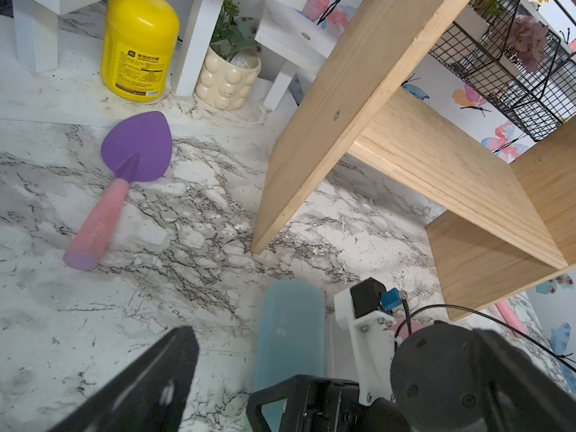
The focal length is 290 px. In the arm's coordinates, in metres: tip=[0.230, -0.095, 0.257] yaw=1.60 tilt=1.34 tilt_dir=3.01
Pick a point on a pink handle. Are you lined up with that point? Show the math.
Pink handle: pixel (86, 249)
Where the gripper would land if it went straight down: below the picture
Error right in the picture ≈ -0.115 m
Error up in the picture ≈ 0.114 m
Picture right, in the arm's axes = (cos(yaw), sin(yaw)) = (cos(1.60), sin(1.60)) = (-0.029, 1.000)
Picture up, in the arm's axes = (-sin(yaw), cos(yaw)) = (-1.000, -0.029)
Move = error right · picture right + error up · picture up = -0.115 · (-0.029, 1.000) + 0.114 · (-1.000, -0.029) = (-0.111, -0.118) m
New position = tip + move = (0.230, -0.095) + (-0.111, -0.118) = (0.119, -0.213) m
Distance to move = √((-0.111)² + (-0.118)²) = 0.162 m
Lined up (within 0.02 m)? 0.162 ≥ 0.02, so no
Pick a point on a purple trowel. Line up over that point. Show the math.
Purple trowel: pixel (135, 151)
Where the gripper would land if it went straight down: below the picture
Error right in the picture ≈ -0.133 m
Error up in the picture ≈ 0.248 m
Picture right, in the arm's axes = (cos(yaw), sin(yaw)) = (cos(1.60), sin(1.60)) = (-0.029, 1.000)
Picture up, in the arm's axes = (-sin(yaw), cos(yaw)) = (-1.000, -0.029)
Move = error right · picture right + error up · picture up = -0.133 · (-0.029, 1.000) + 0.248 · (-1.000, -0.029) = (-0.244, -0.140) m
New position = tip + move = (0.230, -0.095) + (-0.244, -0.140) = (-0.014, -0.235) m
Distance to move = √((-0.244)² + (-0.140)²) = 0.281 m
Already lined up (within 0.02 m)? 0.281 ≥ 0.02, so no
